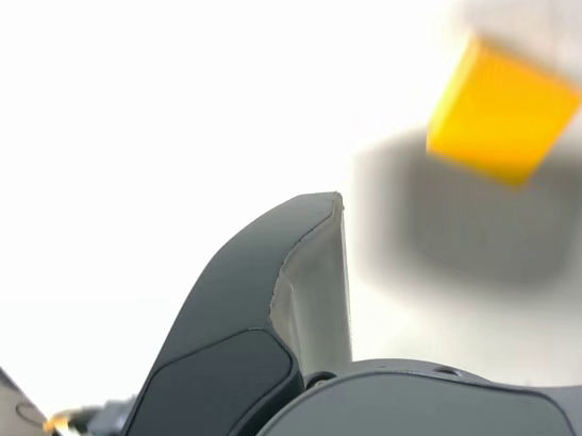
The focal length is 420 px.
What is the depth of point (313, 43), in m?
0.19
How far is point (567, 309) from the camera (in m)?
0.23
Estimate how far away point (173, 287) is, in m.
0.29
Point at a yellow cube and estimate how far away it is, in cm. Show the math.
Pixel: (504, 109)
Edge pixels: (478, 170), (529, 62)
Size in pixels = sqrt((529 - 478)^2 + (170 - 62)^2) = 119 px
Real size ≈ 4.0 cm
Depth = focal length * real size / size in pixels = 420 * 4.0 / 119 = 14.1 cm
